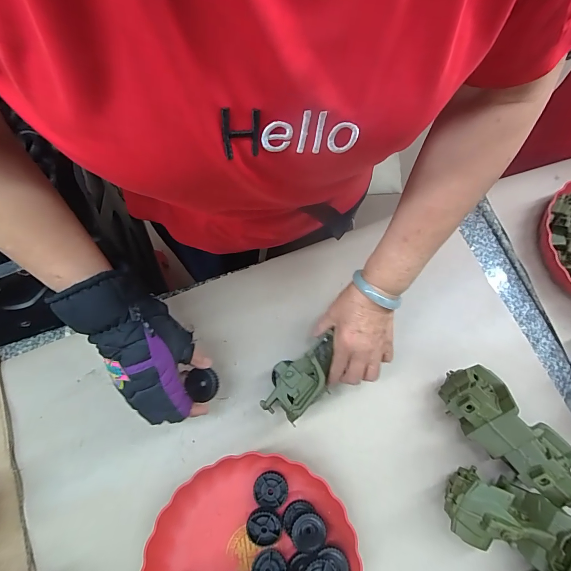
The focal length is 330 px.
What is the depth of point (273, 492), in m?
0.43
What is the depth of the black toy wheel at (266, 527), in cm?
41.9
